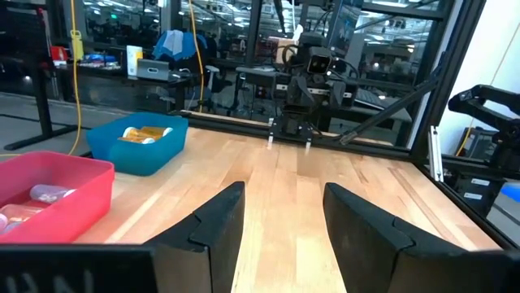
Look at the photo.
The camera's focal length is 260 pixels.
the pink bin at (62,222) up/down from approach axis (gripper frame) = down: 118 millimeters
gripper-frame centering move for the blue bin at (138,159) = left: 235 millimeters; down: 121 millimeters
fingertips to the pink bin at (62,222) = 298 millimeters
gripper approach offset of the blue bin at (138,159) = 343 millimeters
